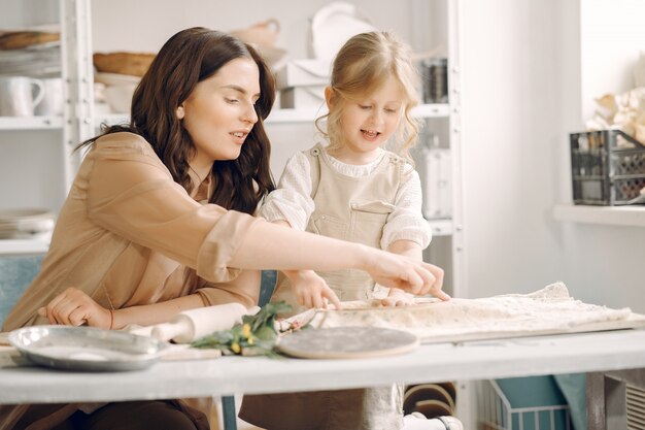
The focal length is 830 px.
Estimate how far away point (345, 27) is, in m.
2.924
